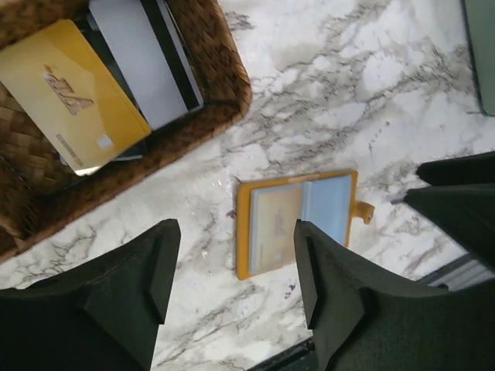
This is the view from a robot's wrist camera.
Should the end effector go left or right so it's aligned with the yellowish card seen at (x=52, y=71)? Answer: left
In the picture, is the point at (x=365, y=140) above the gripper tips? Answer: yes
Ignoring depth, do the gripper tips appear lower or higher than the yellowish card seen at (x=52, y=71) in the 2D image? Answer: lower
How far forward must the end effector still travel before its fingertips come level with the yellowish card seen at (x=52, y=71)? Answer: approximately 9.9 centimetres
